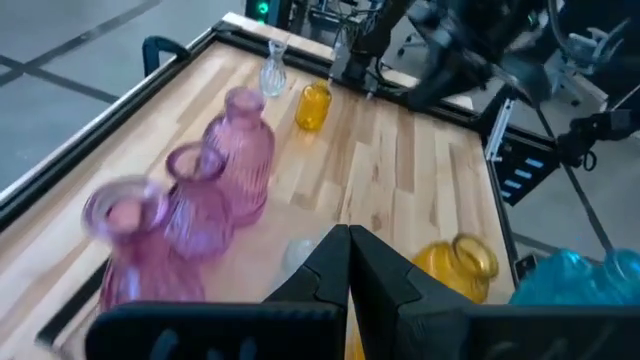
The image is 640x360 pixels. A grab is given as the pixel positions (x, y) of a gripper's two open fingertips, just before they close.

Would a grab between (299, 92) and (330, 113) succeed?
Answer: Yes

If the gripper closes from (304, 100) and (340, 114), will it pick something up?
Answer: No

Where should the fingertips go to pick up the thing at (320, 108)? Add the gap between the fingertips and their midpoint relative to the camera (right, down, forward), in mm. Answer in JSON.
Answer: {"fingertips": [[295, 97], [333, 108]], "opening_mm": 79, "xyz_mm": [-15, -160, 655]}

